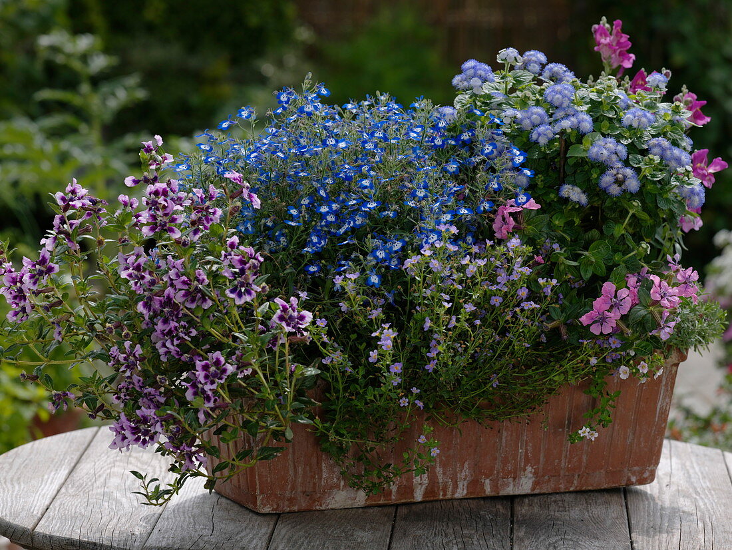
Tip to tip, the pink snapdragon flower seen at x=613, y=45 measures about 0.06 m.
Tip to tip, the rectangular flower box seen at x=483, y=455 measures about 0.46 m.
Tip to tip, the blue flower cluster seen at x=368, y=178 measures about 0.34 m.
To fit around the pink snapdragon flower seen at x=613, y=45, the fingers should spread 0.04 m.
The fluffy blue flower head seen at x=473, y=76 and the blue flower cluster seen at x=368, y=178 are 0.17 m apart.
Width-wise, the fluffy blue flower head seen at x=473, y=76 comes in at 0.04 m.
